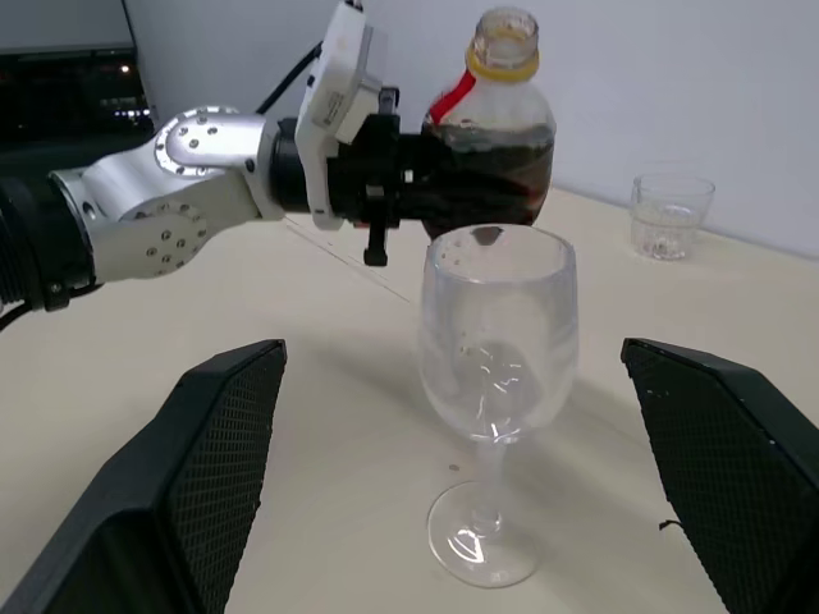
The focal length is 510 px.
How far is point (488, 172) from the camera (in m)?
0.243
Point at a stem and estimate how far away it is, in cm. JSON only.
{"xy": [488, 502], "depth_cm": 28.0}
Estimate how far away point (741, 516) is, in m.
0.068
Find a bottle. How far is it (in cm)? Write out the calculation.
Pixel: (493, 120)
Opposite edges: (428, 114), (552, 117)
Apparent span = sqrt((552 - 428)^2 + (117 - 114)^2) = 124 px
True span: about 5.9 cm
Depth = focal length * true span / apparent span = 510 * 5.9 / 124 = 24.3 cm
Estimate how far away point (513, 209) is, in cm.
25.7
